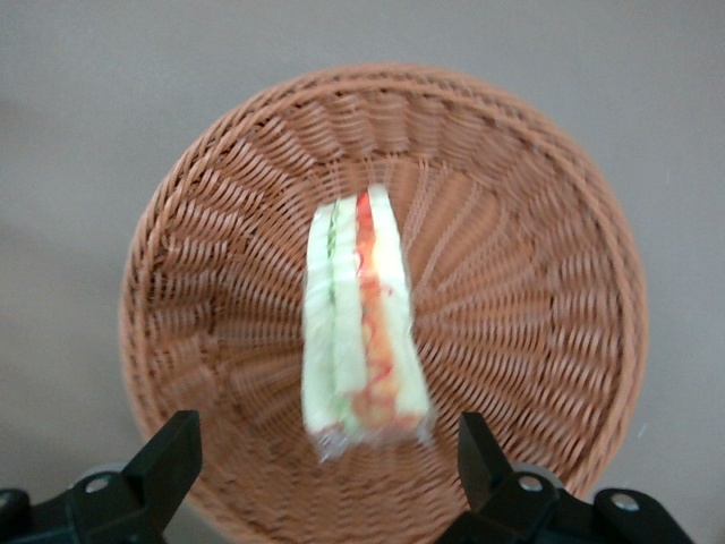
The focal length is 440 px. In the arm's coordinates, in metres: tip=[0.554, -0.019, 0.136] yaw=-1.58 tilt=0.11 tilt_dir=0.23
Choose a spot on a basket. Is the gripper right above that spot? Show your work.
Basket: pixel (227, 170)
Where the gripper would land: (334, 412)
Gap right in the image ≈ -0.068 m
Gap up in the image ≈ 0.110 m
Image right, in the arm's axes = (cos(yaw), sin(yaw)) = (cos(-1.58), sin(-1.58)) = (-0.009, -1.000)
Image up, in the arm's axes = (-sin(yaw), cos(yaw)) = (1.000, -0.009)
Move = gap right × image right + gap up × image up = -0.068 × (-0.009, -1.000) + 0.110 × (1.000, -0.009) = (0.111, 0.067) m
Goal = tip + move = (0.554, -0.019) + (0.111, 0.067) = (0.665, 0.048) m
Length of the move = √(0.111² + 0.067²) = 0.130 m
Lined up (within 0.02 m)? 0.130 ≥ 0.02, so no
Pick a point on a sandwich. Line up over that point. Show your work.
Sandwich: pixel (360, 329)
Where the gripper would land: (334, 412)
Gap right in the image ≈ 0.010 m
Gap up in the image ≈ 0.029 m
Image right, in the arm's axes = (cos(yaw), sin(yaw)) = (cos(-1.58), sin(-1.58)) = (-0.009, -1.000)
Image up, in the arm's axes = (-sin(yaw), cos(yaw)) = (1.000, -0.009)
Move = gap right × image right + gap up × image up = 0.010 × (-0.009, -1.000) + 0.029 × (1.000, -0.009) = (0.029, -0.010) m
Goal = tip + move = (0.554, -0.019) + (0.029, -0.010) = (0.583, -0.029) m
Length of the move = √(0.029² + (-0.010)²) = 0.031 m
Lined up before the move (within 0.02 m)? 0.031 ≥ 0.02, so no
